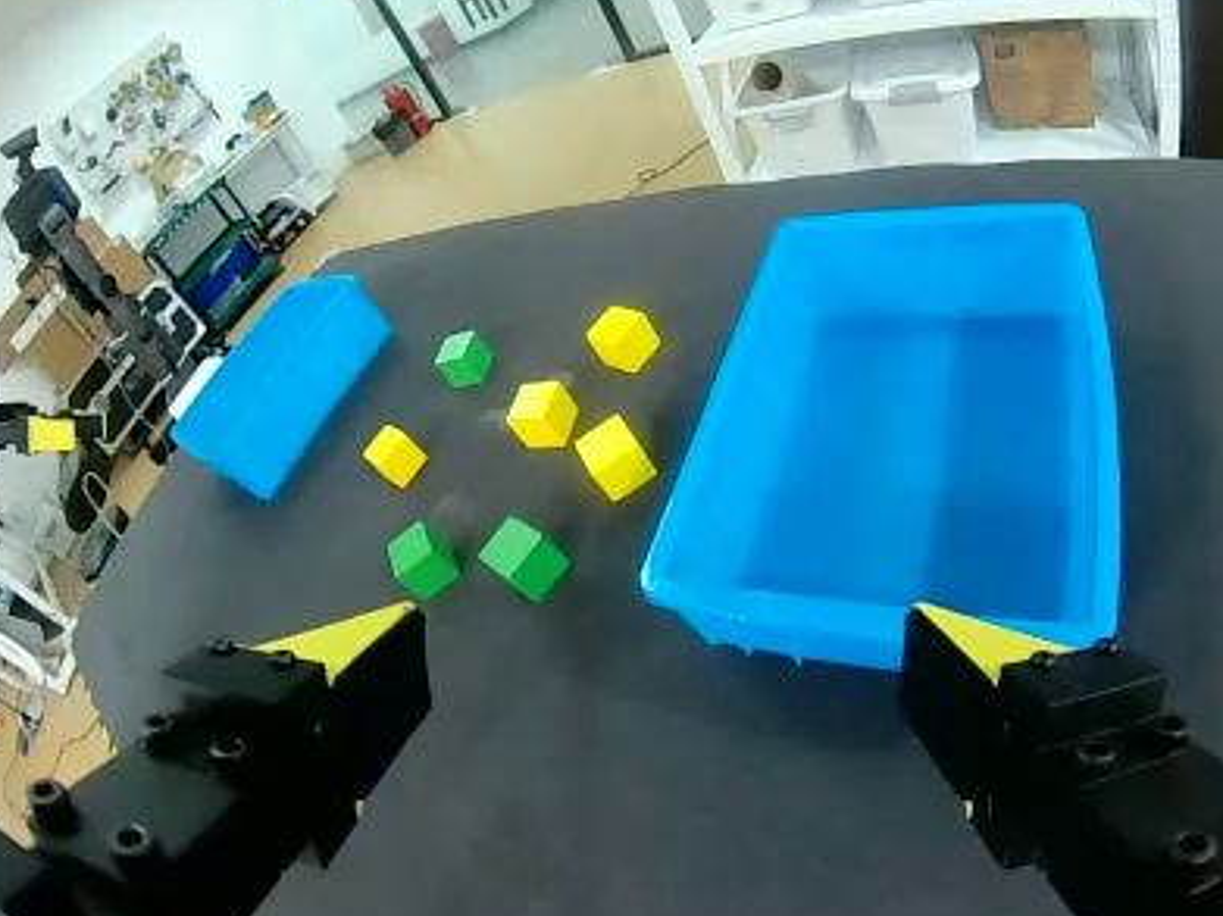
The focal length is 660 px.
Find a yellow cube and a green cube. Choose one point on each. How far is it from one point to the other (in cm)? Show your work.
Yellow cube: at (614, 454), depth: about 35.6 cm
Green cube: at (517, 554), depth: about 33.3 cm
Difference in the image plane: about 7.2 cm
Depth difference = 35.6 - 33.3 = 2.3 cm
Total distance = sqrt(difference in the image plane^2 + depth difference^2) = sqrt(7.2^2 + 2.3^2) = 7.6 cm
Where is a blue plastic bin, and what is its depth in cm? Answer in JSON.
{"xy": [295, 367], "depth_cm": 51.9}
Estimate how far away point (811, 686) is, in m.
0.26
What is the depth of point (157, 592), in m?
0.49
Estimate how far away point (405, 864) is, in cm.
25.1
